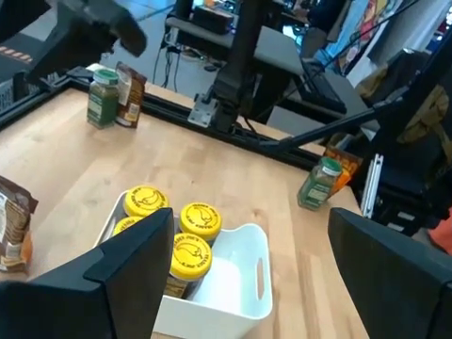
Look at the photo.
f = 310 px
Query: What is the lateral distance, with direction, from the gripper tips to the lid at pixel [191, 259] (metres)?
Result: 0.040 m left
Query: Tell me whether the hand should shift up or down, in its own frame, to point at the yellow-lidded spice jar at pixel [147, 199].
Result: down
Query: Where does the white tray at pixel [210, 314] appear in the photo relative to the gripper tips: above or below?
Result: below
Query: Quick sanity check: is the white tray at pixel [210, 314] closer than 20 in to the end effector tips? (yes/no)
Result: yes
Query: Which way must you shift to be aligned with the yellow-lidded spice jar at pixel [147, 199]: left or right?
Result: left
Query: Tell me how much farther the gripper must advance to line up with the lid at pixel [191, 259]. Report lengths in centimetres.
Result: 15.3 cm
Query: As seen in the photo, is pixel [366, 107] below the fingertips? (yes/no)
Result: no
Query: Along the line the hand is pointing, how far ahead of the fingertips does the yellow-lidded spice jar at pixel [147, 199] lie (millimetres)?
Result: 211 mm
